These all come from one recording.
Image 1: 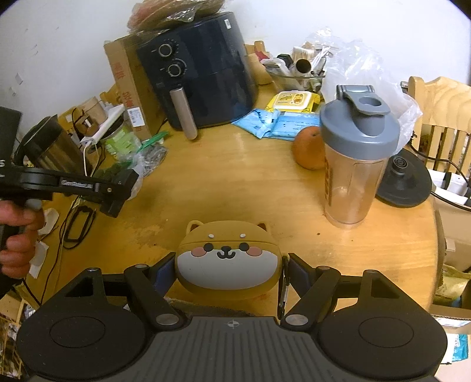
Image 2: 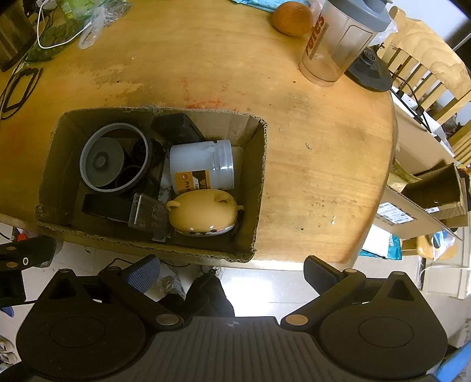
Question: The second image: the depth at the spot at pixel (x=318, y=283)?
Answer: 10.9 cm

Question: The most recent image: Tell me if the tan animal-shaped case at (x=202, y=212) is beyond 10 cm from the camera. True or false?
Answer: true

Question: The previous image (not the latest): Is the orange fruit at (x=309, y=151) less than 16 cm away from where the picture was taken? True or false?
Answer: false

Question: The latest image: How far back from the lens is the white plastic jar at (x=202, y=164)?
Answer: 20.8 cm

